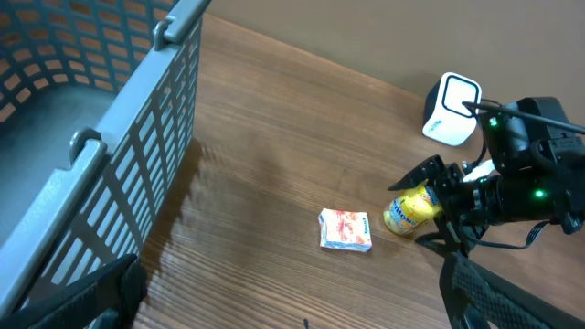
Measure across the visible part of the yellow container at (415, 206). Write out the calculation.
Actual span ~ 5.3 cm
Edges: (401, 194), (420, 225)
Span in pixels = sqrt((420 - 401)**2 + (225 - 194)**2) = 36 px
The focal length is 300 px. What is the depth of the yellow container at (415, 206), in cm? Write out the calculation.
Depth = focal length * actual span / span in pixels = 300 * 5.3 / 36 = 44.2 cm
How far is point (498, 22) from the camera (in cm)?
54.3
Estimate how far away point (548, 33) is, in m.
0.534
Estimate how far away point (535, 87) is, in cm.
61.1
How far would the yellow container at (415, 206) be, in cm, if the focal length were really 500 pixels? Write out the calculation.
Depth = focal length * actual span / span in pixels = 500 * 5.3 / 36 = 73.6 cm
